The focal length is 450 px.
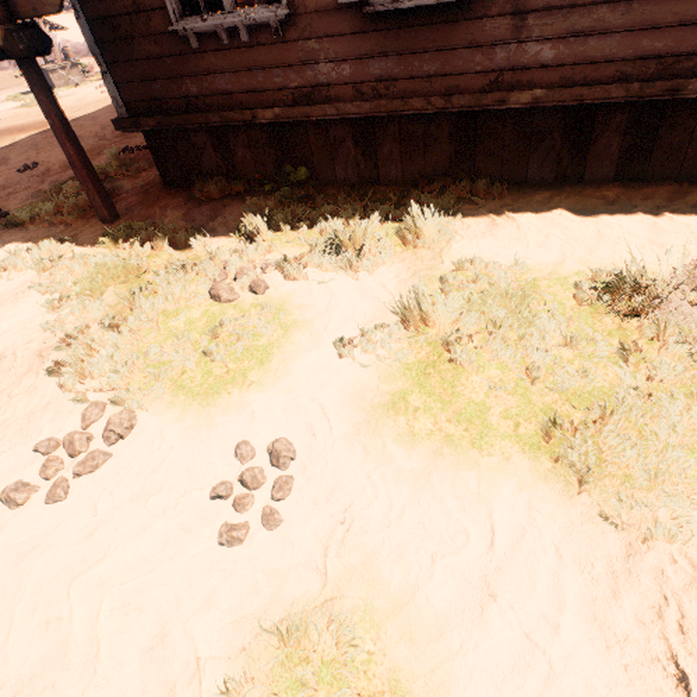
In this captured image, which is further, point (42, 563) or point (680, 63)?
point (680, 63)

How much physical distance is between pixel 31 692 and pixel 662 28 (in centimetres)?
602

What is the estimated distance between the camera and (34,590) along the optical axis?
2.24 meters

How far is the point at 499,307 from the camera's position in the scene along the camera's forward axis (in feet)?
10.6

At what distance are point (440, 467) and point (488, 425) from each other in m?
0.38

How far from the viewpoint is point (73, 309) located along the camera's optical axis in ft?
13.7

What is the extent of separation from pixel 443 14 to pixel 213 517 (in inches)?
183

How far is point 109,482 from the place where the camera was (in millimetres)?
2651

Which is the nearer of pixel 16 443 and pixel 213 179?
pixel 16 443

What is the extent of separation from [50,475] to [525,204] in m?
4.63

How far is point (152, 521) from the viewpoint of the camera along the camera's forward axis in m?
2.40

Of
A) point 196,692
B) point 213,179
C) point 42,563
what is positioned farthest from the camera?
point 213,179

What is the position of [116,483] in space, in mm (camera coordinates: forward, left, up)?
(2634, 1343, -791)

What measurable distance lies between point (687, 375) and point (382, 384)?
5.82ft

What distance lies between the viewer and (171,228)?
5065 mm

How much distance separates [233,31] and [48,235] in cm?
340

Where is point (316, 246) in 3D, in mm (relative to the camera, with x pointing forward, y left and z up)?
(4297, 298, 969)

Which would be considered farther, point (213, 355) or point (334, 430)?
point (213, 355)

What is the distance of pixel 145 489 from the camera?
2572mm

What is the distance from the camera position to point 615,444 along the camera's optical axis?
87.7 inches

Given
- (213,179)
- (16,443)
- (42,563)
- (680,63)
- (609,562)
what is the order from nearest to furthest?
(609,562), (42,563), (16,443), (680,63), (213,179)

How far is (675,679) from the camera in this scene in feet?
5.11

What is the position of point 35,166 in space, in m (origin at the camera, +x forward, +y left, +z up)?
(9.06, 6.12, 3.55)
